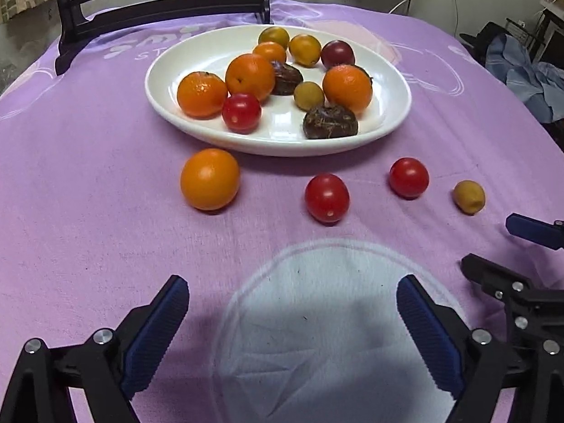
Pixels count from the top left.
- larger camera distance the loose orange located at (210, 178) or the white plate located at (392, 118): The white plate
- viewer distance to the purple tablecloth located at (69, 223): 0.155m
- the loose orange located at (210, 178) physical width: 0.037m
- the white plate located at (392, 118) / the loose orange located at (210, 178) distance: 0.150m
